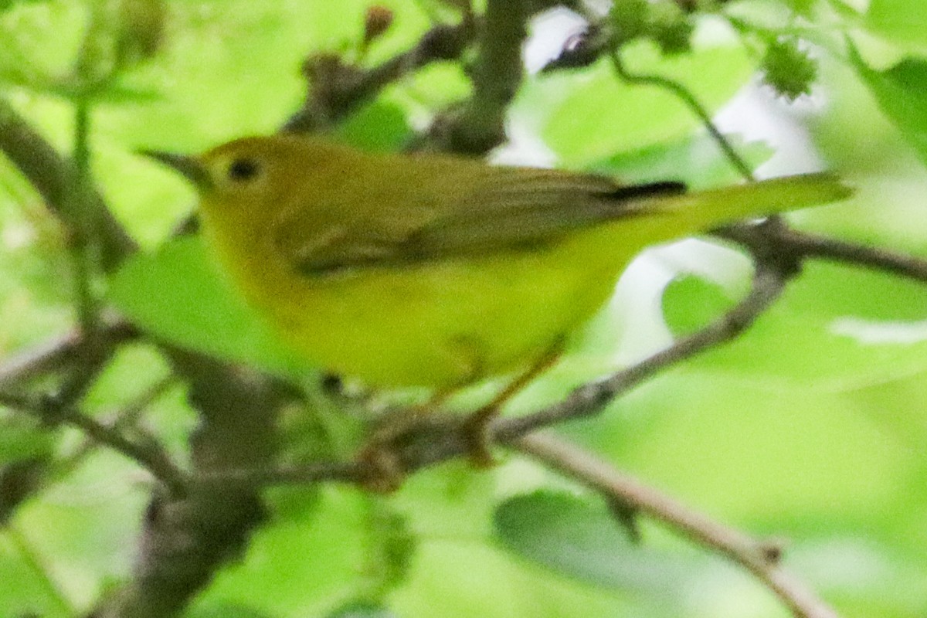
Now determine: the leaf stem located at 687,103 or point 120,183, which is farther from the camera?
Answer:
point 120,183
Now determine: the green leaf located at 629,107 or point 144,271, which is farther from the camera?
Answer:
green leaf located at 629,107
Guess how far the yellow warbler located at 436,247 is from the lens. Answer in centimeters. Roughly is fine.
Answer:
32
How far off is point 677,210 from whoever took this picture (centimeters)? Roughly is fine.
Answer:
29
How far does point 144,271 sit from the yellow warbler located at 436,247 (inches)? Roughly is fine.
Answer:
3
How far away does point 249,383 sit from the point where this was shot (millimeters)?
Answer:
306
